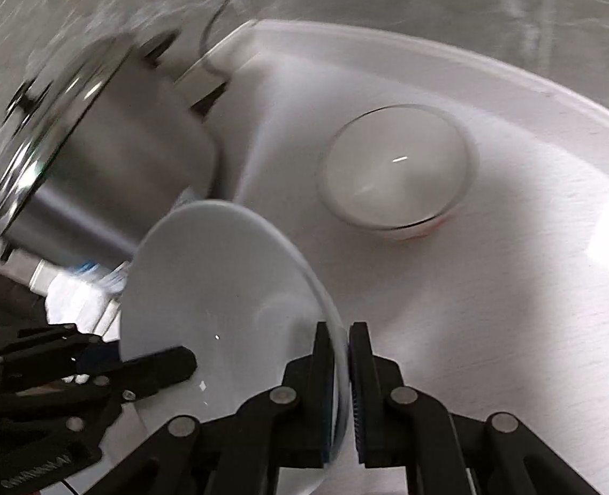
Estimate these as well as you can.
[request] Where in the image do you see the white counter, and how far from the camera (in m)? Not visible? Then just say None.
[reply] (577, 317), 0.174m
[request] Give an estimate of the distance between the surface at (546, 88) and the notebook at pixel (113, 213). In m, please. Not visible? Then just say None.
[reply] None
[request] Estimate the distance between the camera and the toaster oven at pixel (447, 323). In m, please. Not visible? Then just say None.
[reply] None
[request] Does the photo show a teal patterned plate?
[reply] No.
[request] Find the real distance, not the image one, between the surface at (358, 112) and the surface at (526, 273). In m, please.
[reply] 0.239m.
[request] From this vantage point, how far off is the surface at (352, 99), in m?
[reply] 0.347m.
